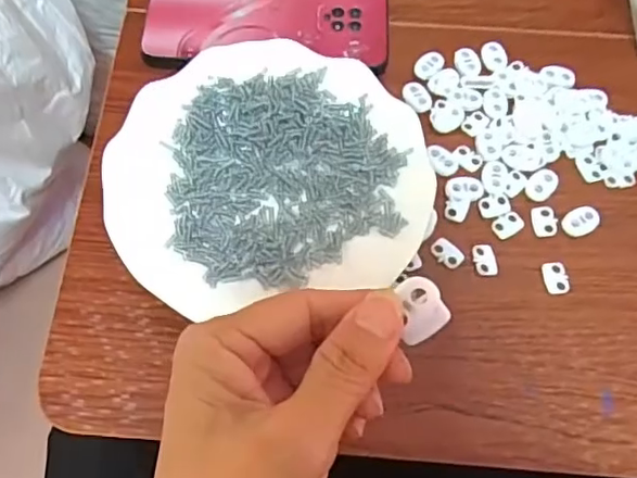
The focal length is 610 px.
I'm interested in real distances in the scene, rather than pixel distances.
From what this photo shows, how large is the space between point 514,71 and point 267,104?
16.7cm

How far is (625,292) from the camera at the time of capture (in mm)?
361

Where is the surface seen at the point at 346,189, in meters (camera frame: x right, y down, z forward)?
(0.017, -0.029, 0.369)

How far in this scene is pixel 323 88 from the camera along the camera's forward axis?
388mm

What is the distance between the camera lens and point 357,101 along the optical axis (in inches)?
15.12

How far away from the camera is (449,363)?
0.337 meters

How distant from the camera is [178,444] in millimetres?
194

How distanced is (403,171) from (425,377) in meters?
0.118

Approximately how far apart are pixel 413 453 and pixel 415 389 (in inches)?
1.26

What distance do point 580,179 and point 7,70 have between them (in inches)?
20.92

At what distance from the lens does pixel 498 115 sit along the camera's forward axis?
40.0 cm

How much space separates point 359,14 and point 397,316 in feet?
0.910

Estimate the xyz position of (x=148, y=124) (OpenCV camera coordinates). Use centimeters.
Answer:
(-10.4, -7.0, 36.9)

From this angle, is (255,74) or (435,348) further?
(255,74)

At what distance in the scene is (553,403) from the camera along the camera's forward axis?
1.097ft

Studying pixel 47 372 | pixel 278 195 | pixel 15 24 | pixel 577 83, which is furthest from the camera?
pixel 15 24

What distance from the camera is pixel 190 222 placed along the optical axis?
0.353 meters

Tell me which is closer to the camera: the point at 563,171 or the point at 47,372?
the point at 47,372

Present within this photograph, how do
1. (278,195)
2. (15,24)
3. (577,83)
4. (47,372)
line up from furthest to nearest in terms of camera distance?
(15,24)
(577,83)
(278,195)
(47,372)

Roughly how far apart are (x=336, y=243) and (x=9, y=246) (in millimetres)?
504

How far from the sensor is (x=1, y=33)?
23.18 inches

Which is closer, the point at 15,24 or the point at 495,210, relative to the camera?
the point at 495,210

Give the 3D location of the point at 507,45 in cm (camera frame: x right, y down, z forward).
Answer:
(12.8, -13.2, 42.8)
